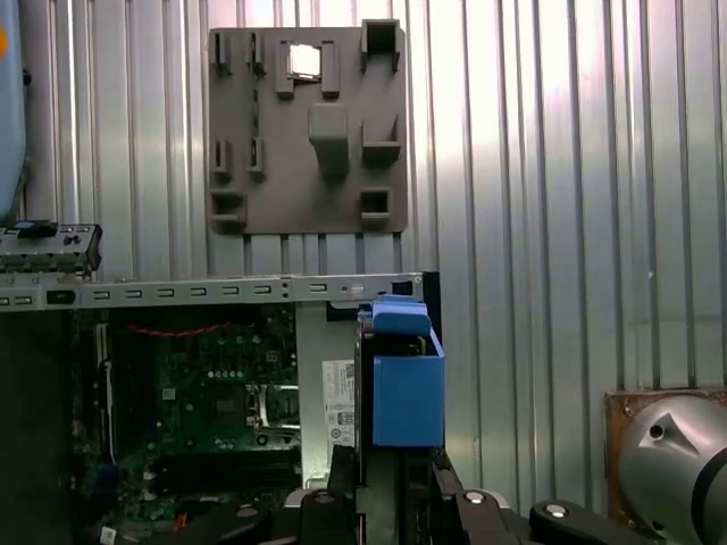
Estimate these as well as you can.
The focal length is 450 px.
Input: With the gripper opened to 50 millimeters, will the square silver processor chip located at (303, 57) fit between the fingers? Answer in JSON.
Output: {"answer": true}
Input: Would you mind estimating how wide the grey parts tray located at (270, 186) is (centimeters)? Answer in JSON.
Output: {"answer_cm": 20.3}
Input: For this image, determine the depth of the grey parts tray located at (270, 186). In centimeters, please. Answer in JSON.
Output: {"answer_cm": 46.8}
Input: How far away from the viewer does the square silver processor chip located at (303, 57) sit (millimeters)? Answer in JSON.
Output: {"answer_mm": 459}
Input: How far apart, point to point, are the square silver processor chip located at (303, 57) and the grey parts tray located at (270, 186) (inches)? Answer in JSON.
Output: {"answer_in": 5.4}
